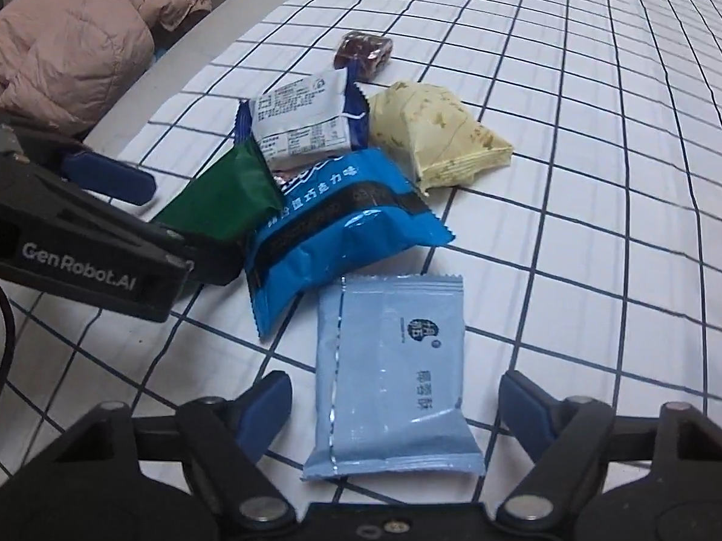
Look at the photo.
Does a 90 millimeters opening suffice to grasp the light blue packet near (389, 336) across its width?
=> Yes
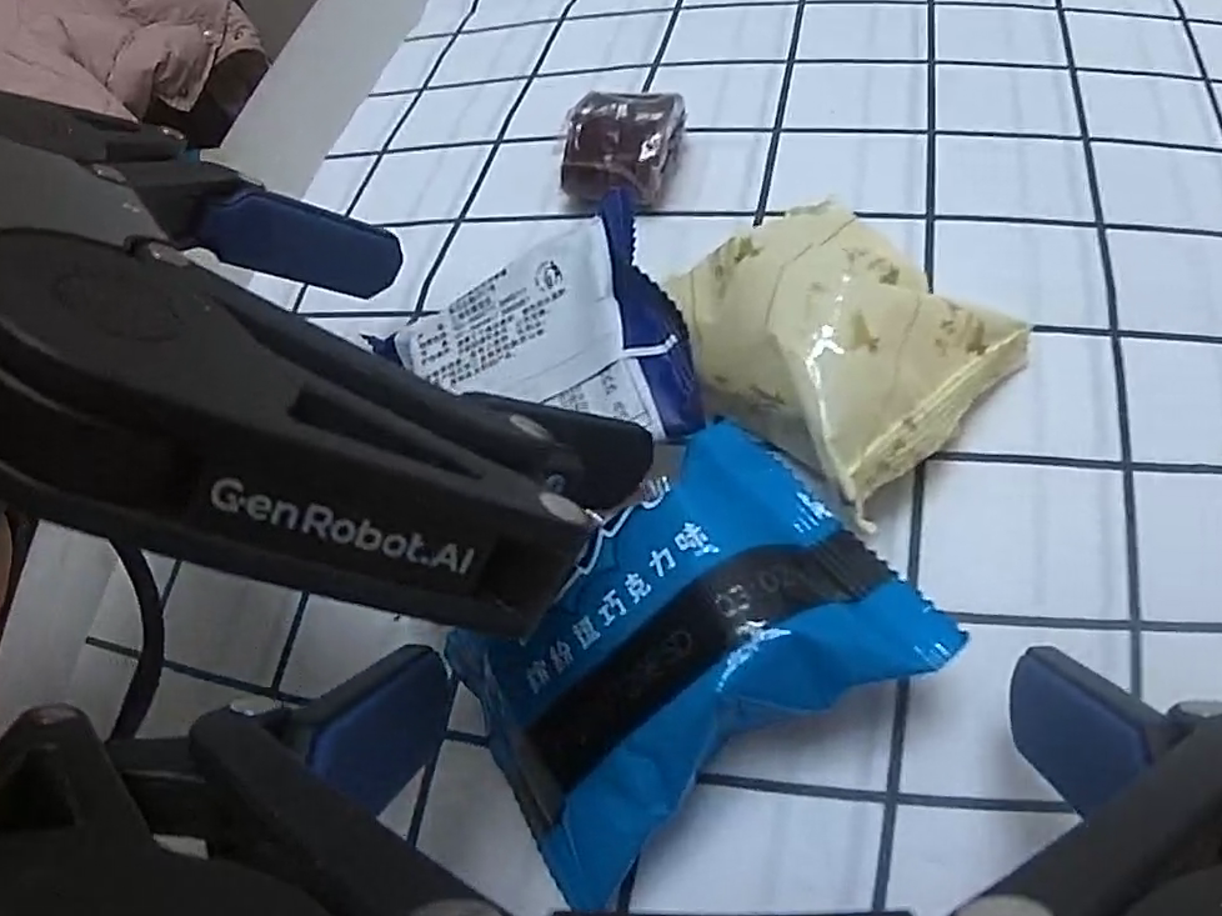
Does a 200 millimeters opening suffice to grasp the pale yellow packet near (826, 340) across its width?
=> Yes
